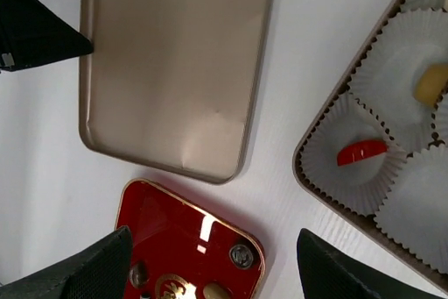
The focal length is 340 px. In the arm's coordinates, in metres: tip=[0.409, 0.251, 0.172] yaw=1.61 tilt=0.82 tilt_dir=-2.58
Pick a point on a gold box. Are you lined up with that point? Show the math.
Gold box: pixel (297, 162)
Going straight down, the gripper lands at: (304, 184)
Error right in the picture ≈ 0.008 m (measured in the arm's xy plane; from this camera angle, the point appears left of the landing spot)
Error up in the picture ≈ 0.023 m
Picture right, in the arm's axes = (cos(yaw), sin(yaw)) = (cos(1.61), sin(1.61)) = (-0.039, 0.999)
Picture up, in the arm's axes = (-sin(yaw), cos(yaw)) = (-0.999, -0.039)
Move = error right × picture right + error up × picture up = 0.008 × (-0.039, 0.999) + 0.023 × (-0.999, -0.039) = (-0.023, 0.007) m
New position = tip + move = (0.409, 0.251) + (-0.023, 0.007) = (0.386, 0.258) m
Distance to move = √((-0.023)² + 0.007²) = 0.024 m
Lined up (within 0.02 m)? 0.024 ≥ 0.02, so no
